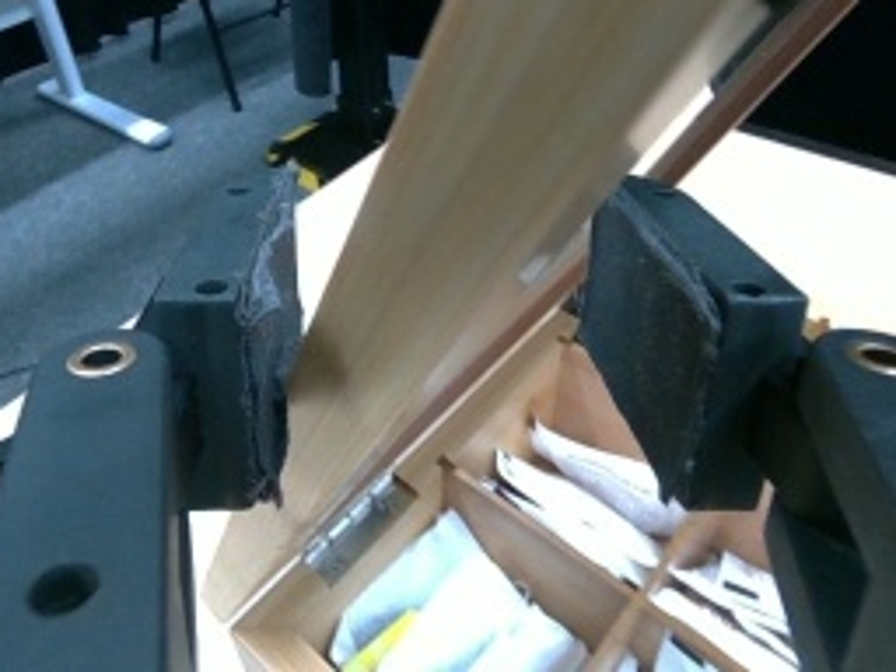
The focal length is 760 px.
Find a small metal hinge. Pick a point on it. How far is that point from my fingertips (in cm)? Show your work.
Where the fingertips would meet: pixel (459, 266), depth ~ 11.2 cm
Small metal hinge: pixel (344, 544), depth ~ 22.5 cm
Ahead = object depth - fingertip depth = 22.5 - 11.2 = 11.3 cm
Right of the fingertips ~ -2.4 cm
Down from the fingertips ~ 8.4 cm
Total distance = sqrt(ahead**2 + right**2 + down**2) = sqrt(11.3**2 + (-2.4)**2 + 8.4**2) = 14.3 cm
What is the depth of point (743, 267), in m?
0.083
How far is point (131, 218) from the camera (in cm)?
160.9
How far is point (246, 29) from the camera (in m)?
2.315
